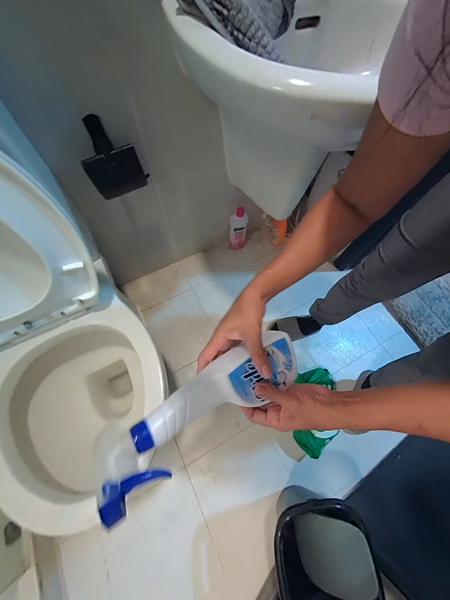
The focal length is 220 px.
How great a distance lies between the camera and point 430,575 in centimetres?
47.3

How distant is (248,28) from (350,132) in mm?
190

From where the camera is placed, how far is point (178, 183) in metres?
0.66

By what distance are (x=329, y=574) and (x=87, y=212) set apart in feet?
3.62

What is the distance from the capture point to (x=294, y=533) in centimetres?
57.1

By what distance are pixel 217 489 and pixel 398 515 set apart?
1.670ft

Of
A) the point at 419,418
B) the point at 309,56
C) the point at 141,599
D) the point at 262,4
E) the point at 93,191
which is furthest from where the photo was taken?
the point at 141,599

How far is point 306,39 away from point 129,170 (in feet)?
1.49

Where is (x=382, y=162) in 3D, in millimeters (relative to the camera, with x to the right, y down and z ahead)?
(176, -153, 241)

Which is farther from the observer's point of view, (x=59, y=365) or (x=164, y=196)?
(x=164, y=196)

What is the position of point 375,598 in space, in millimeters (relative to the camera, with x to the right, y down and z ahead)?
(314, 623, 451)

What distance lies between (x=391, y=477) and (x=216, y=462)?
0.55m

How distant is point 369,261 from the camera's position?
510mm

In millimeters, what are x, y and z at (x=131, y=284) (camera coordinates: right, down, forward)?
(-417, -67, 960)

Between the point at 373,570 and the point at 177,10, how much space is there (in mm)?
1062

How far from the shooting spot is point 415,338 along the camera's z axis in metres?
0.90

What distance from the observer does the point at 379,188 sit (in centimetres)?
26.9

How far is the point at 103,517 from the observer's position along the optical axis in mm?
172

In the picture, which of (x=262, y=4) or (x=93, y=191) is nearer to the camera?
(x=262, y=4)

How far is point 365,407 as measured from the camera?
0.27 m

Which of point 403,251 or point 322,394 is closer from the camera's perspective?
point 322,394

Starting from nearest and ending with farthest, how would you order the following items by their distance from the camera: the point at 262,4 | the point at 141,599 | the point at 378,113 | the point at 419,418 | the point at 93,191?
the point at 378,113 → the point at 419,418 → the point at 262,4 → the point at 93,191 → the point at 141,599

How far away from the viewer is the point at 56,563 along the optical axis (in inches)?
24.10
